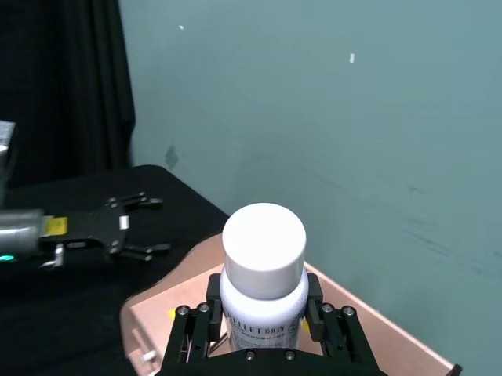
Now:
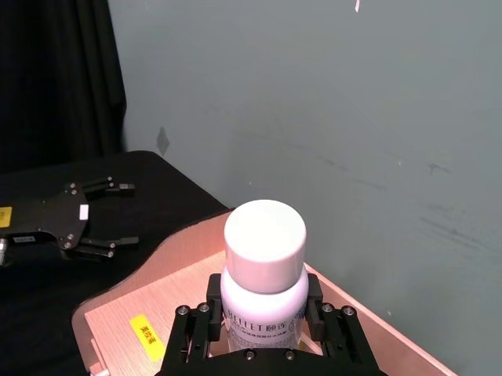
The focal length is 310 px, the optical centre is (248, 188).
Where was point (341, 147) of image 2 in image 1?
[338, 170]
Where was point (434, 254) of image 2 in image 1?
[414, 260]
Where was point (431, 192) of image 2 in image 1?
[411, 209]
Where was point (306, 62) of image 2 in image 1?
[309, 98]
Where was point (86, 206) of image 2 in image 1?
[126, 217]
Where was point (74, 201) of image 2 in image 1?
[116, 213]
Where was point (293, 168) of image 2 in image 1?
[296, 186]
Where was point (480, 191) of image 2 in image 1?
[449, 209]
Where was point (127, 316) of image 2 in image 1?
[163, 309]
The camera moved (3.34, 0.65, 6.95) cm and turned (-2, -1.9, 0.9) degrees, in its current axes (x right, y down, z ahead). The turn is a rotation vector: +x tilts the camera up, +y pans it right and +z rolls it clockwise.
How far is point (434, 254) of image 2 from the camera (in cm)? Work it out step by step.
In image 1: (414, 260)
Lens distortion: small
With the camera's turn undone = (414, 260) rotated by (2, 1.9, -0.9) degrees = (427, 247)
Parallax in x = 427 - 434 = -7 px, too small to triangulate
Depth ≈ 33.8 cm
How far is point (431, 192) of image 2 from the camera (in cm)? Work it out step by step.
In image 1: (411, 209)
Lens distortion: small
With the camera's turn undone = (411, 209) rotated by (2, 1.9, -0.9) degrees = (424, 196)
Parallax in x = 424 - 431 = -7 px, too small to triangulate
Depth ≈ 32.5 cm
